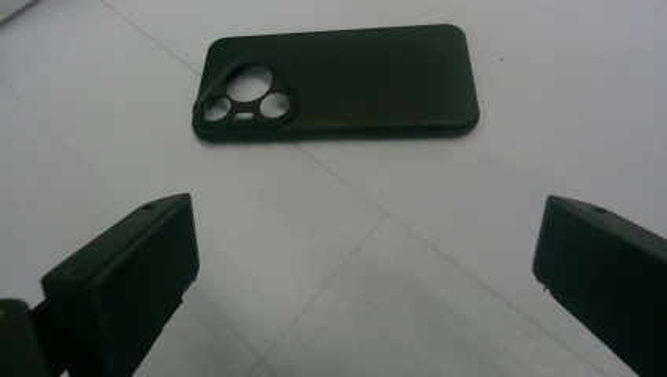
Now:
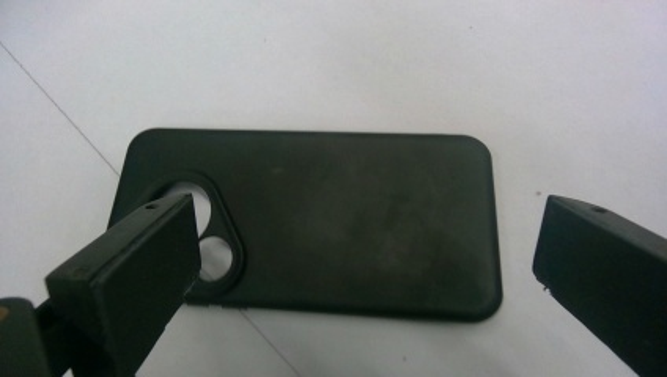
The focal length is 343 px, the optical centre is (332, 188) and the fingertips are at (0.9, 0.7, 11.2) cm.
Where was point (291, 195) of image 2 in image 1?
[327, 66]
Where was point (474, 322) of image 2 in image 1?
[460, 136]
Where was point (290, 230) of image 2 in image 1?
[328, 85]
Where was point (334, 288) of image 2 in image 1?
[361, 116]
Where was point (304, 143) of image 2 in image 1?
[333, 36]
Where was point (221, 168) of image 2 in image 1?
[276, 55]
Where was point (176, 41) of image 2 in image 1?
out of view
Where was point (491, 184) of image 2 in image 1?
[466, 50]
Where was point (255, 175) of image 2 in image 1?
[301, 56]
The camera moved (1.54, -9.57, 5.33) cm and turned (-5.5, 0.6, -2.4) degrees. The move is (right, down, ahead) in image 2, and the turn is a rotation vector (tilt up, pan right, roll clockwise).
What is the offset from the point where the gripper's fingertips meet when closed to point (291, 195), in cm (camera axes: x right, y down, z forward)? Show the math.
Match in image 1: (327, 66)
Lens distortion: small
Without the rotation = (327, 66) rotated by (5.5, -0.6, 2.4) degrees = (329, 27)
Shift in y = 27 − 195 = -168 px
Pixels from centre = 27 − 188 = -161 px
Depth = (focal length × move down − pixels from centre × move ahead) ÷ shift = (343 × (-9.57) − (-161) × 5.33) ÷ (-168) = (-3282.51 − (-858.13)) ÷ (-168) = -2424.38 ÷ (-168) = 14.4 cm
Right of the camera = (x − centre x) × depth ÷ focal length = (291 − 332) × 14.4 ÷ 343 = -1.7 cm
Down from the camera = (y − centre y) × depth ÷ focal length = (195 − 188) × 14.4 ÷ 343 = 0.3 cm
From the fingertips = (right, down, depth) − fingertips = (-1.7, 0.3, 14.4) − (0.9, 0.7, 11.2) = (-2.6, -0.4, 3.2) cm
Is that point where the fingertips would close? no
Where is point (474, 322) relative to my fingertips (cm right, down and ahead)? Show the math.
Match in image 1: (460, 136)
Lens distortion: small
Without the rotation = (460, 136) rotated by (5.5, -0.6, 2.4) degrees = (461, 107)
Shift in y = 107 − 322 = -215 px
Pixels from centre = 107 − 188 = -81 px
Depth = (focal length × move down − pixels from centre × move ahead) ÷ shift = (343 × (-9.57) − (-81) × 5.33) ÷ (-215) = (-3282.51 − (-431.73)) ÷ (-215) = -2850.78 ÷ (-215) = 13.3 cm
Right of the camera = (x − centre x) × depth ÷ focal length = (474 − 332) × 13.3 ÷ 343 = 5.5 cm
Down from the camera = (y − centre y) × depth ÷ focal length = (322 − 188) × 13.3 ÷ 343 = 5.2 cm
From the fingertips = (right, down, depth) − fingertips = (5.5, 5.2, 13.3) − (0.9, 0.7, 11.2) = (4.6, 4.5, 2.1) cm
Is that point where the fingertips would close? no
